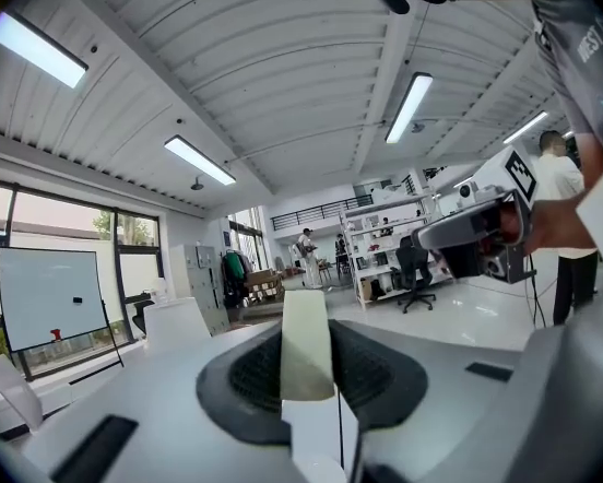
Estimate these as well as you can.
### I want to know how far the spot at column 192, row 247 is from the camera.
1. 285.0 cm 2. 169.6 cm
1

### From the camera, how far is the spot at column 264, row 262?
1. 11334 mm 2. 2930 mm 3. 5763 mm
3

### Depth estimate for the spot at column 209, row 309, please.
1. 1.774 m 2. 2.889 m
2

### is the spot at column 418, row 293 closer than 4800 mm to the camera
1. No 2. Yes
2

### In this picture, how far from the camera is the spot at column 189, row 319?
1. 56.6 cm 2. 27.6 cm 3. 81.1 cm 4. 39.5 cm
2

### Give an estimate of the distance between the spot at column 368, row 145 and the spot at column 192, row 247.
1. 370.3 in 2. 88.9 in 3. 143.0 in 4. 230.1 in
3

